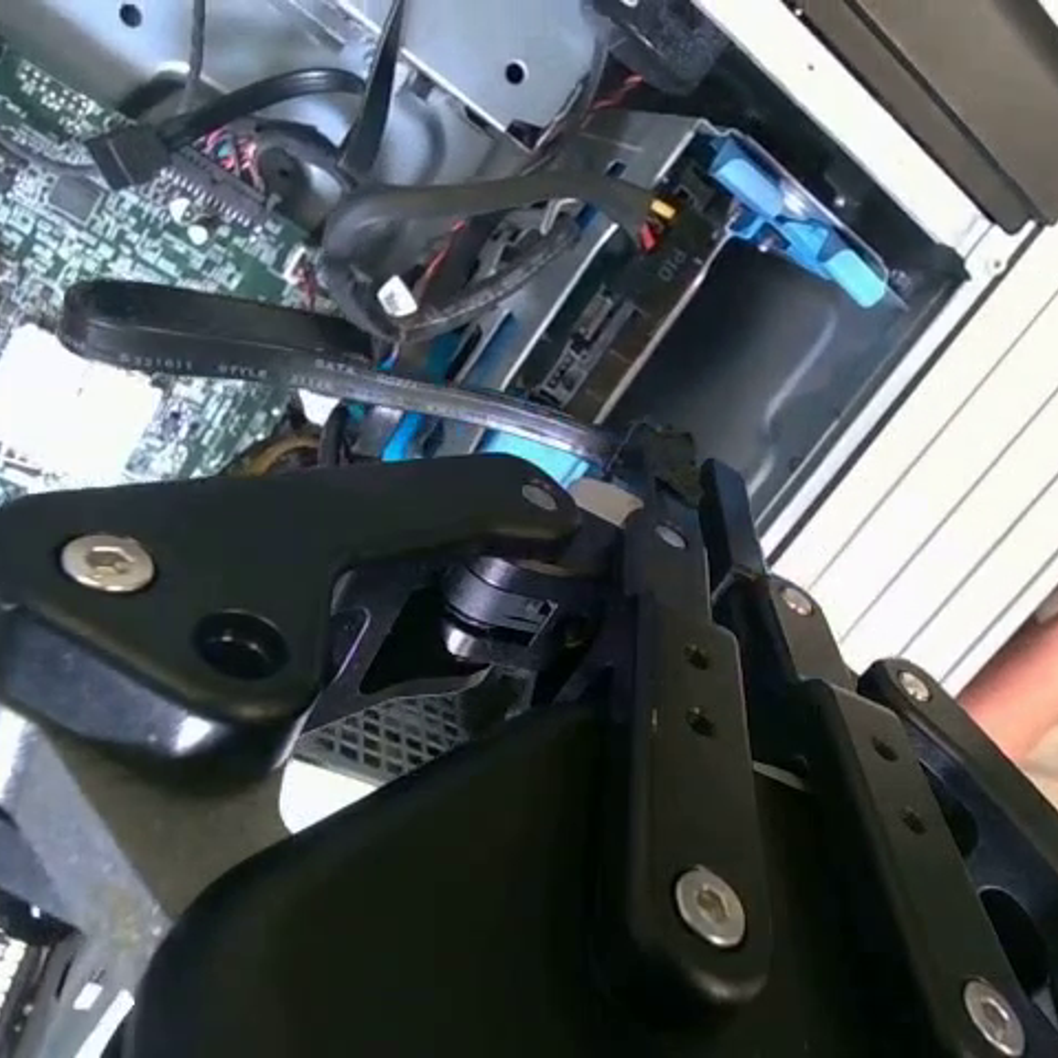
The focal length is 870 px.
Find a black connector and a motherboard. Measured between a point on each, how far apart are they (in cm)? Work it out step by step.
Black connector: pixel (128, 155), depth ≈ 24.3 cm
Motherboard: pixel (36, 417), depth ≈ 28.0 cm
Difference in the image plane ≈ 8.7 cm
Depth difference = 28.0 - 24.3 = 3.7 cm
Total distance = √(difference in the image plane² + depth difference²) = √(8.7² + 3.7²) = 9.5 cm
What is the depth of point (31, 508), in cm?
7.0
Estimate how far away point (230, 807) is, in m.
0.066
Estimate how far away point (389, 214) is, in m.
0.139
